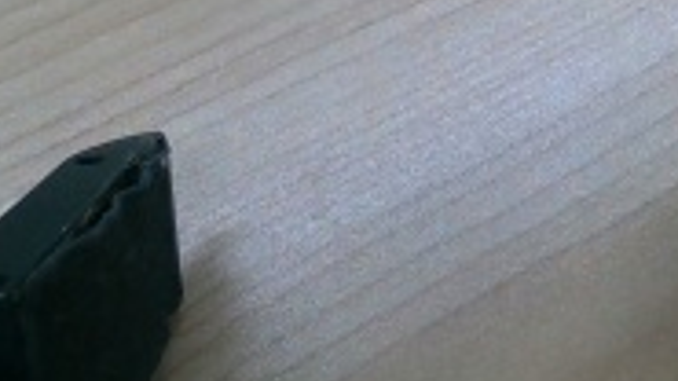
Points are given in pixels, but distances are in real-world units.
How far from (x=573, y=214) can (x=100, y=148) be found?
0.201ft

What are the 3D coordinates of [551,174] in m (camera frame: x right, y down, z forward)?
(0.030, -0.002, 0.110)

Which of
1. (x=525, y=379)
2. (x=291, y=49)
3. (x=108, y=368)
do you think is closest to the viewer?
(x=108, y=368)

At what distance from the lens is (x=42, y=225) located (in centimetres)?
7.2

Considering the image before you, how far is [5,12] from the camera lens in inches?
5.04

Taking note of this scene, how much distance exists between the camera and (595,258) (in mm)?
104

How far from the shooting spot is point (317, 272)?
0.106 m

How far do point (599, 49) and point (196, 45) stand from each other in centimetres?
6.2

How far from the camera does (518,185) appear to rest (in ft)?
0.359

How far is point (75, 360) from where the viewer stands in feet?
0.229

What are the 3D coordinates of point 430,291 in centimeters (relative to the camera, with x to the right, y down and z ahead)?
(1.2, 1.3, 10.4)

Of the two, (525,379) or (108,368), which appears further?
(525,379)

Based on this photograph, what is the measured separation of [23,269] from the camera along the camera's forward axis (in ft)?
0.213

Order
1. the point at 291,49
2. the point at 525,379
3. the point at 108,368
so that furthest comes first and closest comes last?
the point at 291,49, the point at 525,379, the point at 108,368

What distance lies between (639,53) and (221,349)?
0.074 metres

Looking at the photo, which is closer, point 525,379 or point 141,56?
point 525,379

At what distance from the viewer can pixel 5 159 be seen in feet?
0.382

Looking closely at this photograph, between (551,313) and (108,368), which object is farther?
(551,313)

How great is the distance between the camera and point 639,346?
0.324 ft

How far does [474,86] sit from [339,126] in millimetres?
21

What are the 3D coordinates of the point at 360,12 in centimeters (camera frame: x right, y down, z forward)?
(0.4, -2.8, 12.4)

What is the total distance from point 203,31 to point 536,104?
0.052m

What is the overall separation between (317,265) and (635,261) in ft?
0.138
